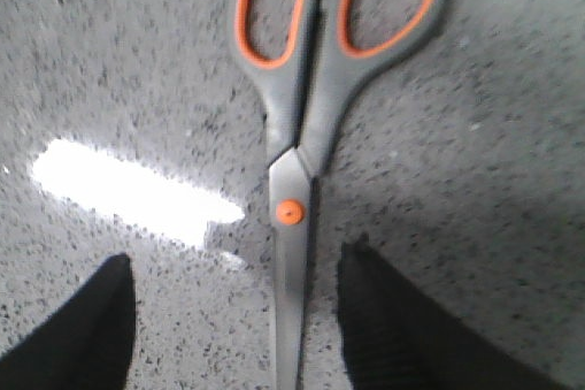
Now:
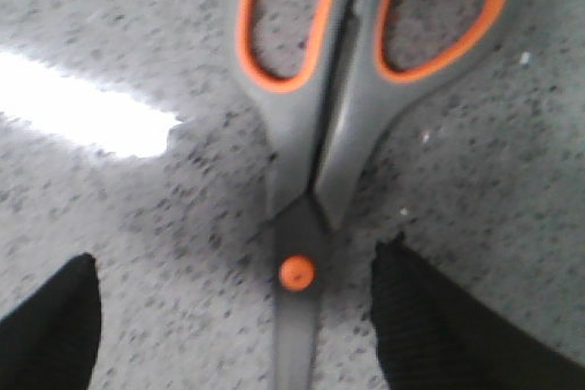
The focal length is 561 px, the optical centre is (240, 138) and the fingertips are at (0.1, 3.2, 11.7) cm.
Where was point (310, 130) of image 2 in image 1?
[293, 96]
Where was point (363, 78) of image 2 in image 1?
[332, 55]
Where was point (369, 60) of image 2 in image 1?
[335, 40]
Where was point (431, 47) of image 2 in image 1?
[386, 34]
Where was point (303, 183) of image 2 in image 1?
[291, 138]
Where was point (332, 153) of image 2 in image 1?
[312, 113]
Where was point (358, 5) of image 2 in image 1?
[324, 2]
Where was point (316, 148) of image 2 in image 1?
[299, 112]
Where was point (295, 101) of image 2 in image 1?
[281, 75]
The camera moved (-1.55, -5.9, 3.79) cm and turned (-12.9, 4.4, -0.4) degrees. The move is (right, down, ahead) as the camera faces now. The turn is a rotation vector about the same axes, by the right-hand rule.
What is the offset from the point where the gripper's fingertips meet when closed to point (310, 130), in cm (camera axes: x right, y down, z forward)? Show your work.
Match in image 1: (293, 96)
Lens distortion: small
Corrected for the turn = (293, 96) rotated by (12.9, -4.4, 0.4) degrees = (252, -35)
Disparity in y = -35 − 130 = -165 px
Pixels from centre = -35 − 138 = -173 px
Depth = (focal length × move down − pixels from centre × move ahead) ÷ disparity = (561 × (-5.9) − (-173) × 3.79) ÷ (-165) = (-3309.9 − (-655.67)) ÷ (-165) = -2654.23 ÷ (-165) = 16.1 cm
Right of the camera = (x − centre x) × depth ÷ focal length = (310 − 240) × 16.1 ÷ 561 = 2.0 cm
Down from the camera = (y − centre y) × depth ÷ focal length = (130 − 138) × 16.1 ÷ 561 = -0.2 cm
Offset = (right, down, depth) − fingertips = (2.0, -0.2, 16.1) − (0.1, 3.2, 11.7) = (1.9, -3.4, 4.4) cm
Would the fingertips close on that exact spot? no
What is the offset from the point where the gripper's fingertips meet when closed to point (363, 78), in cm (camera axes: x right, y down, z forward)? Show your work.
Match in image 1: (332, 55)
Lens distortion: small
Corrected for the turn = (332, 55) rotated by (12.9, -4.4, 0.4) degrees = (293, -79)
Disparity in y = -79 − 78 = -157 px
Pixels from centre = -79 − 138 = -217 px
Depth = (focal length × move down − pixels from centre × move ahead) ÷ disparity = (561 × (-5.9) − (-217) × 3.79) ÷ (-157) = (-3309.9 − (-822.43)) ÷ (-157) = -2487.47 ÷ (-157) = 15.8 cm
Right of the camera = (x − centre x) × depth ÷ focal length = (363 − 240) × 15.8 ÷ 561 = 3.5 cm
Down from the camera = (y − centre y) × depth ÷ focal length = (78 − 138) × 15.8 ÷ 561 = -1.7 cm
Offset = (right, down, depth) − fingertips = (3.5, -1.7, 15.8) − (0.1, 3.2, 11.7) = (3.4, -4.9, 4.1) cm
Would the fingertips close on that exact spot? no
